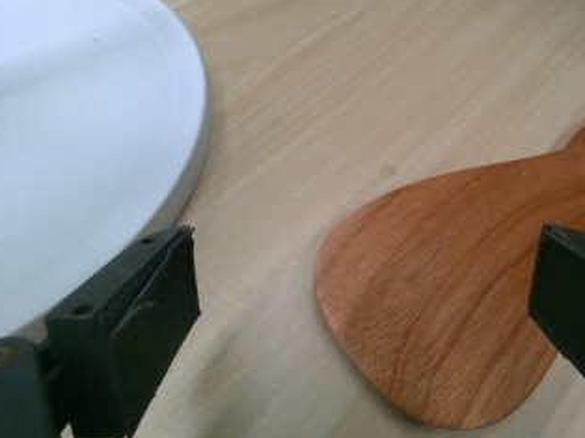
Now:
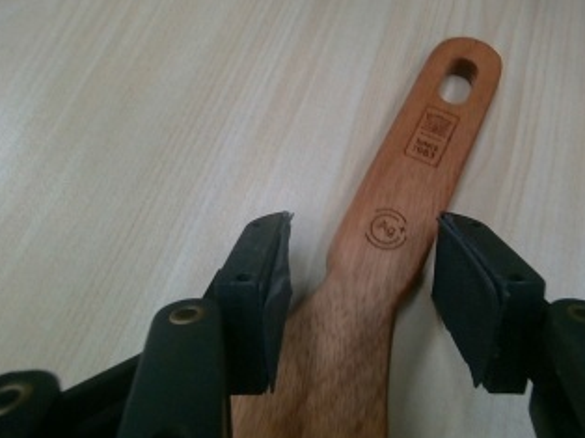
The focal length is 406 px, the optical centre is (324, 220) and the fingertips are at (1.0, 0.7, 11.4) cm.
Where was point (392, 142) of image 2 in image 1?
out of view
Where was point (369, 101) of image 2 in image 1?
out of view
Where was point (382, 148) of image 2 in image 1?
out of view
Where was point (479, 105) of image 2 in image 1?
out of view
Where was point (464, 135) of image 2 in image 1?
out of view
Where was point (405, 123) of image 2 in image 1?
out of view
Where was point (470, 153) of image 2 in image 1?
out of view
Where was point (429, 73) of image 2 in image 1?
out of view
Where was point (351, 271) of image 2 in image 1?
[584, 150]
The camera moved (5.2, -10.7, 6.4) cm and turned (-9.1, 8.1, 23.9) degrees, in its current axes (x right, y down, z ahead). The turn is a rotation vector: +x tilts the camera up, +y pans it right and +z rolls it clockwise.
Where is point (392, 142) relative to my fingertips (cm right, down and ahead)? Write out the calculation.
Same point in image 1: out of view, so can't triangulate
Depth by eye: about 12.1 cm
Right of the camera = (x - centre x) * depth / focal length = (392 - 324) * 12.1 / 406 = 2.0 cm
Down from the camera = (y - centre y) * depth / focal length = (142 - 220) * 12.1 / 406 = -2.3 cm
Offset = (right, down, depth) - fingertips = (2.0, -2.3, 12.1) - (1.0, 0.7, 11.4) = (1.0, -3.0, 0.7) cm
Between the fingers? no
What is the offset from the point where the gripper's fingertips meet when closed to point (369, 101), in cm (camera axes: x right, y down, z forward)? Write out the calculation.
Same point in image 1: out of view, so can't triangulate
Depth by eye: about 14.0 cm
Right of the camera = (x - centre x) * depth / focal length = (369 - 324) * 14.0 / 406 = 1.6 cm
Down from the camera = (y - centre y) * depth / focal length = (101 - 220) * 14.0 / 406 = -4.1 cm
Offset = (right, down, depth) - fingertips = (1.6, -4.1, 14.0) - (1.0, 0.7, 11.4) = (0.6, -4.8, 2.6) cm
Between the fingers? no
